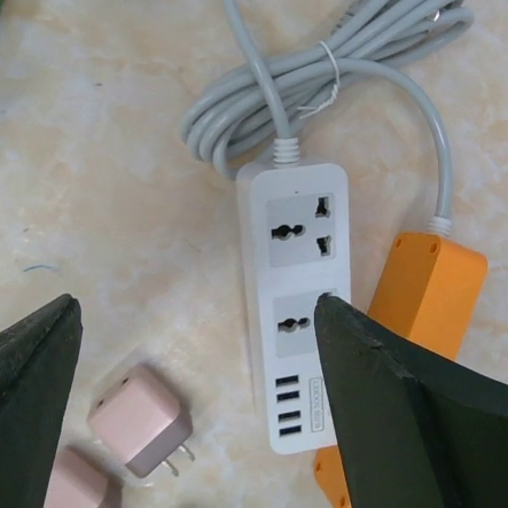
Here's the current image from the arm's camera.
With respect to the fingers, the white power strip @ (294, 198) is located on the right.
To be level with the white power strip @ (294, 198), the gripper must still advance 86 millimetres.
